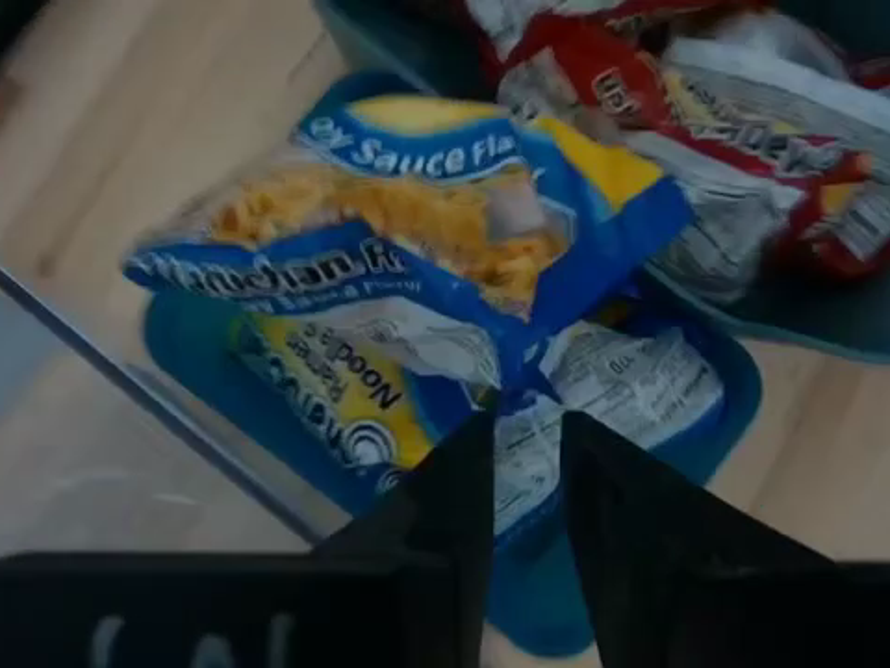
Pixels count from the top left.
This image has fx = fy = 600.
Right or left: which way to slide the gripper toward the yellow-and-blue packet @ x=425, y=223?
left
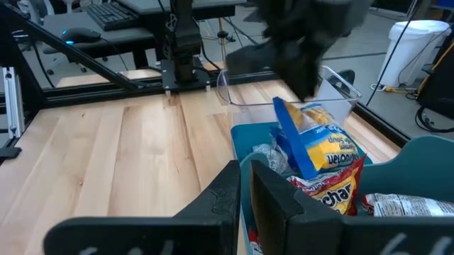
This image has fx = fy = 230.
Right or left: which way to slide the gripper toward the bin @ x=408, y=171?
right
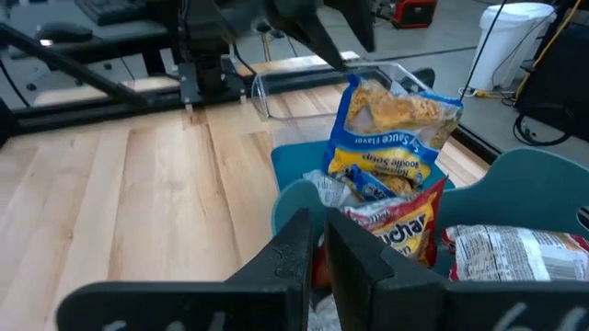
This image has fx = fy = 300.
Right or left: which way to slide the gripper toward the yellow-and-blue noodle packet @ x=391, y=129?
right
